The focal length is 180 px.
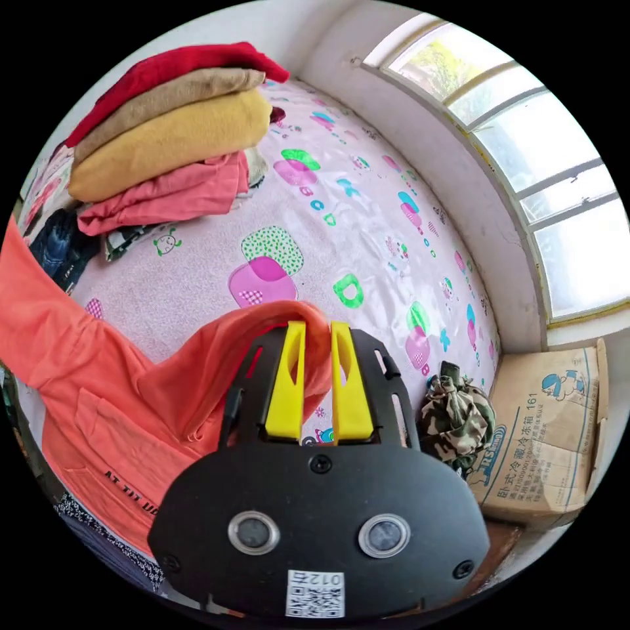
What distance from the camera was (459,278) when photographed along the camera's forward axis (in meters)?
0.92

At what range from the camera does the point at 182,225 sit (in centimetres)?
36.1

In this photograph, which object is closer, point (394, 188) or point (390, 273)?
point (390, 273)

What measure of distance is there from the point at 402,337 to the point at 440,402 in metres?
0.27

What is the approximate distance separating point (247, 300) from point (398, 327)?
0.49 m

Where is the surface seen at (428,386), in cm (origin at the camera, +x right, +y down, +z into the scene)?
(44.4, 25.8, 63.0)

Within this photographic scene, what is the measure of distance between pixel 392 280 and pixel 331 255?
254 millimetres

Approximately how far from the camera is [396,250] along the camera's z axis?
2.208 ft

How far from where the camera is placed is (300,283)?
47.3cm

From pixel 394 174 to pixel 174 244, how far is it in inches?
46.69

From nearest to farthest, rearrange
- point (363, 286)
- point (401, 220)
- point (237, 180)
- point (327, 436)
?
point (237, 180) < point (327, 436) < point (363, 286) < point (401, 220)

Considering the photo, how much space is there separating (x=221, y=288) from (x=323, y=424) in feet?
1.38

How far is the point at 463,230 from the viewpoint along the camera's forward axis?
106.9 centimetres

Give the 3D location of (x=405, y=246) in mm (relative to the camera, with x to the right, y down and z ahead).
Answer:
(387, -326, 709)

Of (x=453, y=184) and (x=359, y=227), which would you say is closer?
(x=359, y=227)

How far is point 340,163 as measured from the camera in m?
0.66

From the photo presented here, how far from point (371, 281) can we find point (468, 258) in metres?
1.17

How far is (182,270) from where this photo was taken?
1.153 feet

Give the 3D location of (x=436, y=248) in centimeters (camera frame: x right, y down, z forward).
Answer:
(66.3, -40.3, 84.6)

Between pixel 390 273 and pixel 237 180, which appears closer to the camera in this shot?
pixel 237 180

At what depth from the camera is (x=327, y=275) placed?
1.680 feet

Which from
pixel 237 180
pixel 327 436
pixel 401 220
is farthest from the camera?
pixel 401 220

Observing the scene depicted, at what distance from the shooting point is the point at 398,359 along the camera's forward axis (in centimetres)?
57.8
